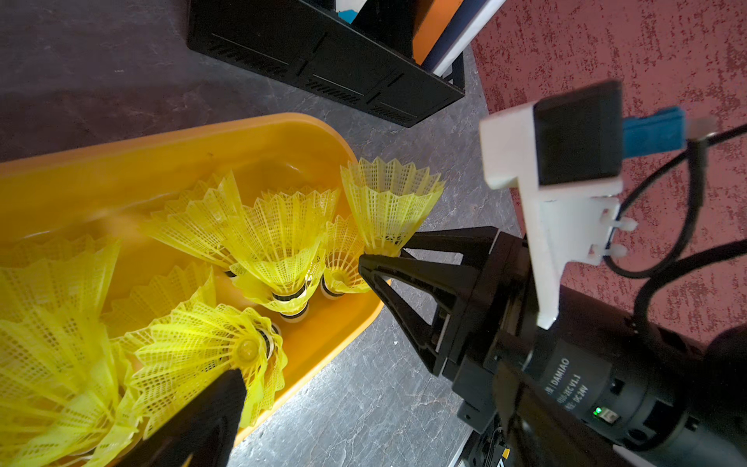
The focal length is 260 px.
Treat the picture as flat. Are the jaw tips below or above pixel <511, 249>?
Below.
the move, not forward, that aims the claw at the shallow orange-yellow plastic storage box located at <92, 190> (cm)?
15.4 cm left, then 4.2 cm up.
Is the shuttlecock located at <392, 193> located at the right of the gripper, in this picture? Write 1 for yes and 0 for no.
1
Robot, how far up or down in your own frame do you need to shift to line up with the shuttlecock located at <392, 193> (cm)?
3.8 cm up.
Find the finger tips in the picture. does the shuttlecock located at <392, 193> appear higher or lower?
Higher.
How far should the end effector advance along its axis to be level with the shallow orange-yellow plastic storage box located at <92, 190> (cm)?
~7.7 cm.
